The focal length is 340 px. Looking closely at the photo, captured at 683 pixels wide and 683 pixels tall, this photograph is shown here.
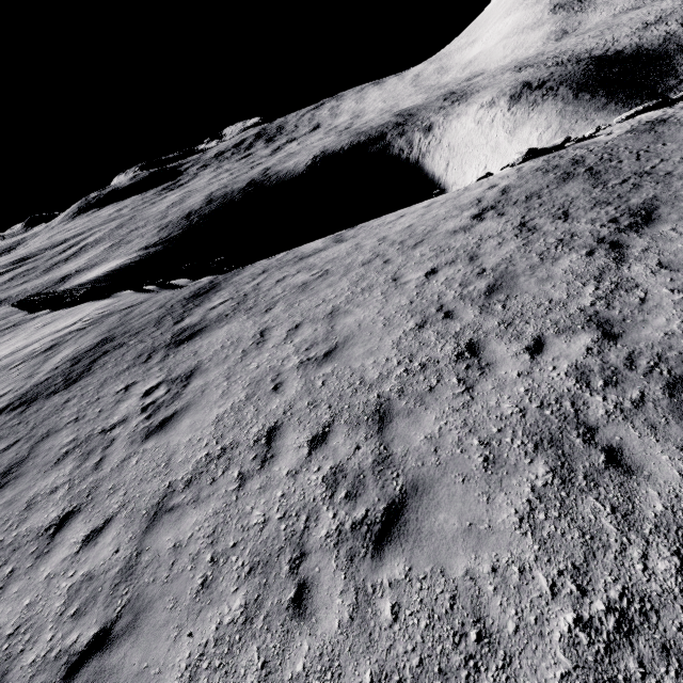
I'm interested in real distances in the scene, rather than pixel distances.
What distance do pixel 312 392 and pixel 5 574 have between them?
5.91 metres

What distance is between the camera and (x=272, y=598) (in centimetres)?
412

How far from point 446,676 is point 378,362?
4743 millimetres

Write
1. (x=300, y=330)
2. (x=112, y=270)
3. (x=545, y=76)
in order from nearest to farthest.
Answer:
(x=300, y=330) < (x=112, y=270) < (x=545, y=76)

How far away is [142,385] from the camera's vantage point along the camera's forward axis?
9562 millimetres

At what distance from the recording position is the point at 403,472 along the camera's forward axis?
16.1ft

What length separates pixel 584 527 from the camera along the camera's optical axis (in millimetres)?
3691

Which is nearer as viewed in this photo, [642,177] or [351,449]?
[351,449]

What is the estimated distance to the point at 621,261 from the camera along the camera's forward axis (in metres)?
7.15

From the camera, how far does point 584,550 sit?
3537mm

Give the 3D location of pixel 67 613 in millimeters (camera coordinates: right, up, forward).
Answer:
(-3854, -3824, 4809)

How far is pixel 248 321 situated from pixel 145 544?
6.62 meters

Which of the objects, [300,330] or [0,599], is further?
[300,330]

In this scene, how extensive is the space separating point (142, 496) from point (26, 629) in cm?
203

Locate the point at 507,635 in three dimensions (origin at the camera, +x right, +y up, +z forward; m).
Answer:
(1.56, -2.76, 3.21)

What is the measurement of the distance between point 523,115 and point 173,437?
273 ft

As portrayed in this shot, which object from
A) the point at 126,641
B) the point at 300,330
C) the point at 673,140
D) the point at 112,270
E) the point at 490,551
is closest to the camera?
the point at 490,551

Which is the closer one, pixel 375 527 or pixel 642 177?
pixel 375 527

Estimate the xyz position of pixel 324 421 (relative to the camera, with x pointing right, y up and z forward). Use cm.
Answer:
(-30, -145, 621)

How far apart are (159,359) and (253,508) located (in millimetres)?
7200

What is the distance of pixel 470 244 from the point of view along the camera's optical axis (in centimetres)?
1010

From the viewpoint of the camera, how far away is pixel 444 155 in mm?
76000

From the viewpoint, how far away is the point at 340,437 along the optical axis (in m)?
5.79
